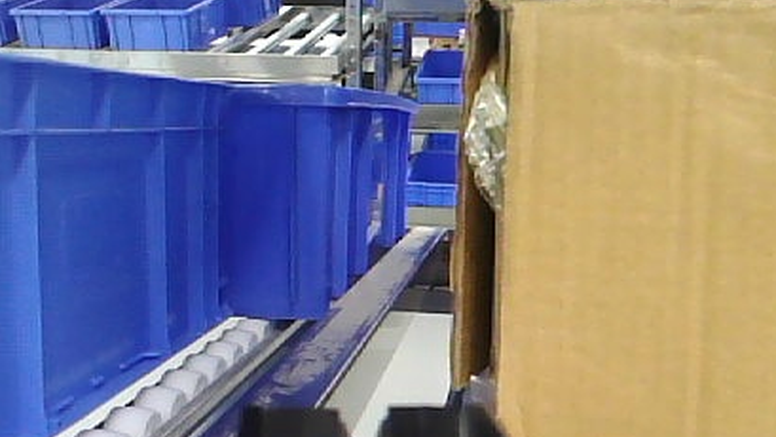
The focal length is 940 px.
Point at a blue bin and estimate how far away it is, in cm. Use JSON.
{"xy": [158, 21], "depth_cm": 255.9}
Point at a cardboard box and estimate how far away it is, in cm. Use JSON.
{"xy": [727, 246], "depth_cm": 30.4}
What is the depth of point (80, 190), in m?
0.429
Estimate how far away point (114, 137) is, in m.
0.459
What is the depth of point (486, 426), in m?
0.106
